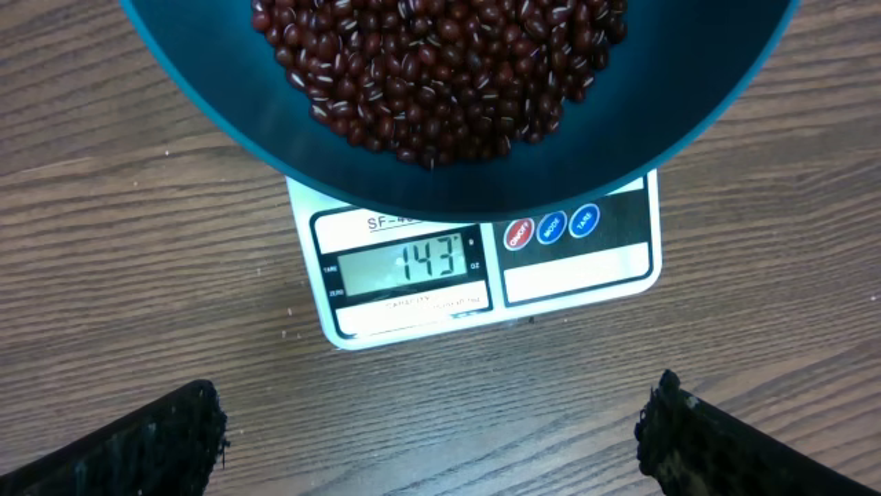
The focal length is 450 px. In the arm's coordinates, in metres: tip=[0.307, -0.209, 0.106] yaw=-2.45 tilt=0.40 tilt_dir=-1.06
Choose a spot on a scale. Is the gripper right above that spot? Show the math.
Scale: at (415, 280)
Spot straight below the gripper: (422, 312)
Offset right in the picture ≈ -0.004 m
Offset up in the picture ≈ 0.015 m
Picture right, in the arm's axes = (cos(yaw), sin(yaw)) = (cos(-2.45), sin(-2.45)) = (-0.770, -0.638)
Picture up, in the arm's axes = (-sin(yaw), cos(yaw)) = (0.638, -0.770)
Move = offset right * picture right + offset up * picture up = -0.004 * (-0.770, -0.638) + 0.015 * (0.638, -0.770) = (0.013, -0.009) m
Target = tip + move = (0.307, -0.209) + (0.013, -0.009) = (0.320, -0.218) m
Distance to move = sqrt(0.013^2 + (-0.009)^2) = 0.016 m
Lined up (within 0.02 m)? 0.016 < 0.02, so yes
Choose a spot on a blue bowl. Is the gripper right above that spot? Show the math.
Blue bowl: at (686, 61)
Spot straight below the gripper: (422, 312)
Offset right in the picture ≈ 0.071 m
Offset up in the picture ≈ 0.086 m
Picture right, in the arm's axes = (cos(yaw), sin(yaw)) = (cos(-2.45), sin(-2.45)) = (-0.770, -0.638)
Picture up, in the arm's axes = (-sin(yaw), cos(yaw)) = (0.638, -0.770)
Move = offset right * picture right + offset up * picture up = 0.071 * (-0.770, -0.638) + 0.086 * (0.638, -0.770) = (0.000, -0.112) m
Target = tip + move = (0.307, -0.209) + (0.000, -0.112) = (0.307, -0.321) m
Distance to move = sqrt(0.000^2 + (-0.112)^2) = 0.112 m
Lined up (within 0.02 m)? 0.112 >= 0.02, so no
